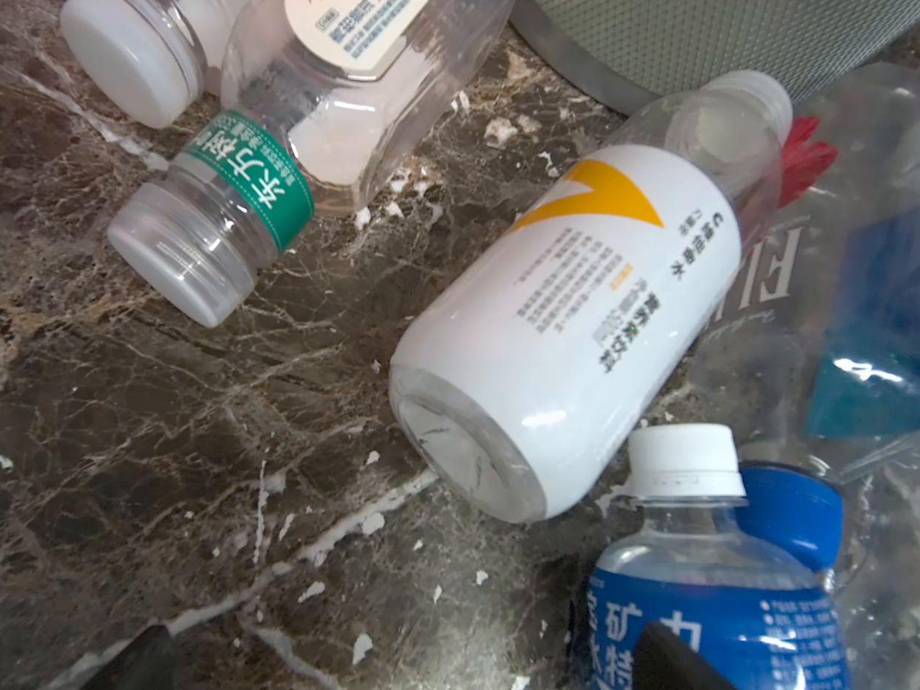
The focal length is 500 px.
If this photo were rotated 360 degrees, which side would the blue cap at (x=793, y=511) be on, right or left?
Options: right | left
right
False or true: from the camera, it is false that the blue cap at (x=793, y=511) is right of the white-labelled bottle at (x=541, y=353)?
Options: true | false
false
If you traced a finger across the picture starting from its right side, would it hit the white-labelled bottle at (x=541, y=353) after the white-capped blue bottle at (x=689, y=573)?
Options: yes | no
yes
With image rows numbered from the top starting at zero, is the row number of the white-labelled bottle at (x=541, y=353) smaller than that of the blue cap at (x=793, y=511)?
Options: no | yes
yes
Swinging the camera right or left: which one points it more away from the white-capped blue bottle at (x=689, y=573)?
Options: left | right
left
